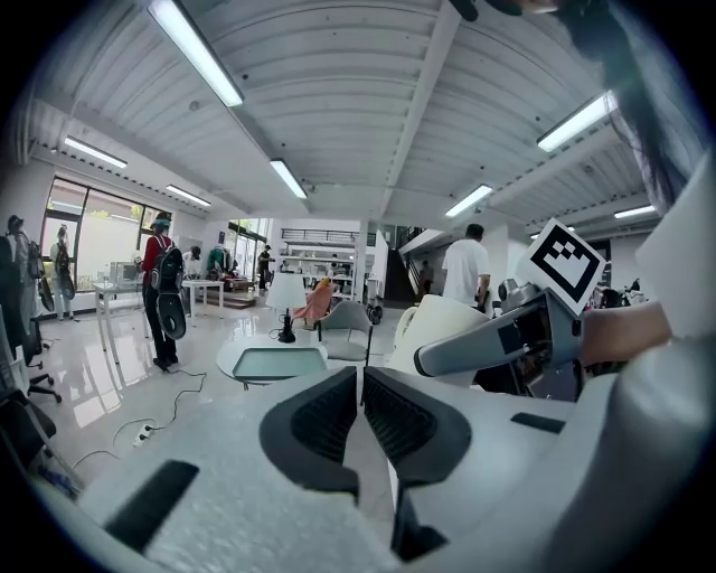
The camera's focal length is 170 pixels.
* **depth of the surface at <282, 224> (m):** 4.6
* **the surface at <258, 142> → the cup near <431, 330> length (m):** 2.7
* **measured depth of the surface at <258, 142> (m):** 1.6
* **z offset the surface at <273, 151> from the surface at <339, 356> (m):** 0.8
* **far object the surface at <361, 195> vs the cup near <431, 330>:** surface at <361, 195>
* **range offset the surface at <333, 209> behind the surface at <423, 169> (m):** 1.9
